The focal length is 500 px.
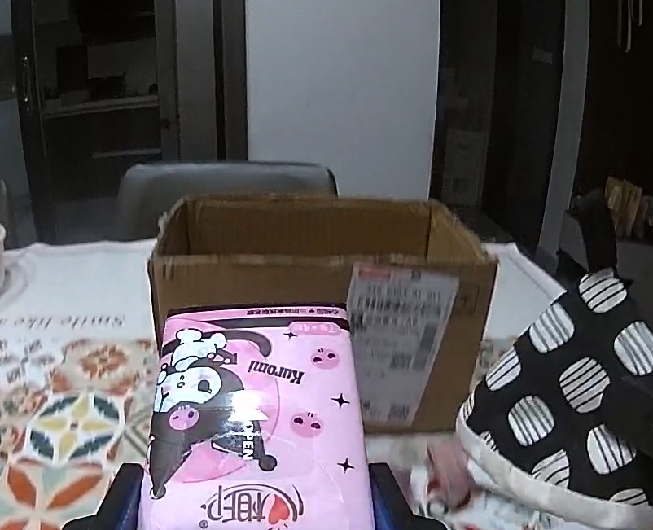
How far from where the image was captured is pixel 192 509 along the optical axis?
87 mm

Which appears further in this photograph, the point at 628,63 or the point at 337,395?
the point at 628,63

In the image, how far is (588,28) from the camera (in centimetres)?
218.3

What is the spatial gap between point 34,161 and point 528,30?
9.781ft

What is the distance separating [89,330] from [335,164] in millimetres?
1176

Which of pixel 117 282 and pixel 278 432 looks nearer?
pixel 278 432

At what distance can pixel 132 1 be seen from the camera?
3.07 meters

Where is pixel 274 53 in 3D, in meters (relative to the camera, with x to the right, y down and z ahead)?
(-0.136, -0.647, 1.424)

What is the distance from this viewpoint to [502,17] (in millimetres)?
3192

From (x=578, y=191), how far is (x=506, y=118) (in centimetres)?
107.0

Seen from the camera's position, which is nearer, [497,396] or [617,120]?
[497,396]

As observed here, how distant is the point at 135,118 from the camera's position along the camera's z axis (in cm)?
319.3

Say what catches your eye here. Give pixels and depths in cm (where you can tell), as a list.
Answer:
- box (325, 291)
- pink tissue pack (256, 438): 10.1 cm
- mitt (569, 422): 15.9 cm

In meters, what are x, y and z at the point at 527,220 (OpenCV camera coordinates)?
(1.317, -0.327, 3.107)

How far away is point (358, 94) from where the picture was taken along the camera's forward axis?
4.908 feet

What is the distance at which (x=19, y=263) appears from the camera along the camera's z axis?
0.68 meters

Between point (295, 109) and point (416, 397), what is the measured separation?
50.38 inches

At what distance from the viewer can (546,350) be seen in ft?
0.55
